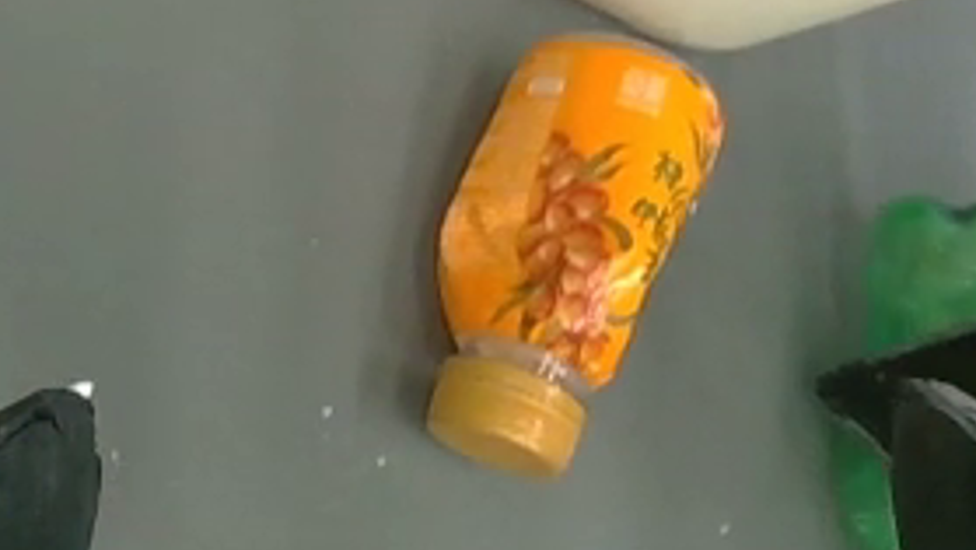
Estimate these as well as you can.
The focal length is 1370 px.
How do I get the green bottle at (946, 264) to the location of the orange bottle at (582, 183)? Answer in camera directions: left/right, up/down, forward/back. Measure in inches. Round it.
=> 5 inches to the left, 1 inch up and 3 inches back.
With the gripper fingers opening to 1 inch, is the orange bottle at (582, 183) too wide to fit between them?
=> Yes.
